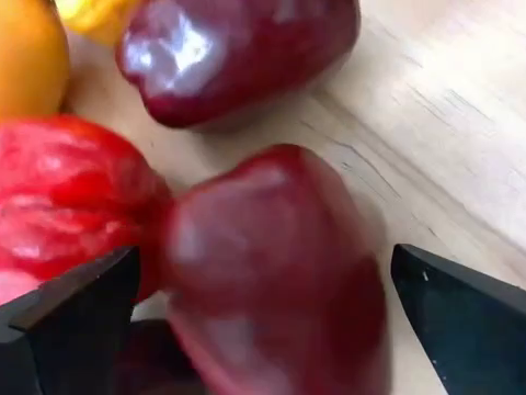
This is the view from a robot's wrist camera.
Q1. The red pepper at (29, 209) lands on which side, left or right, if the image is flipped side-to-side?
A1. right

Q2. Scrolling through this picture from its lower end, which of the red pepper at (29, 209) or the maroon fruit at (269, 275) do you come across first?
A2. the maroon fruit

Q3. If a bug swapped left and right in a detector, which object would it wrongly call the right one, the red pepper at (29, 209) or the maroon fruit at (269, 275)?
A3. the red pepper

